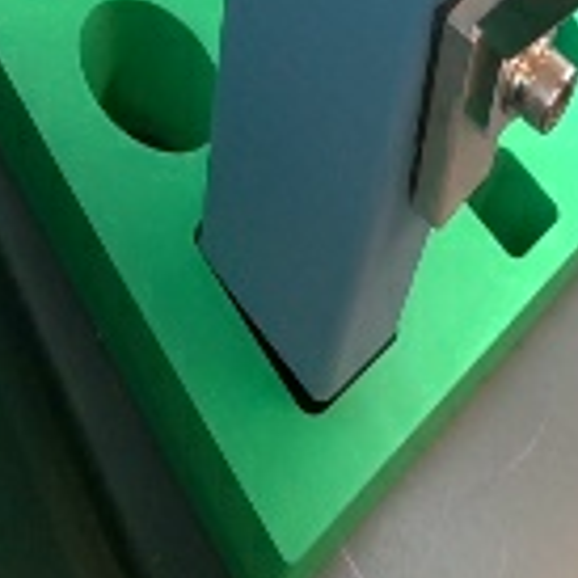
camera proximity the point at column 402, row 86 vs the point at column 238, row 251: the point at column 402, row 86
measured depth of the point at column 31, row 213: 9 inches
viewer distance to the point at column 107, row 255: 7 inches
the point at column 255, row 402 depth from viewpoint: 6 inches
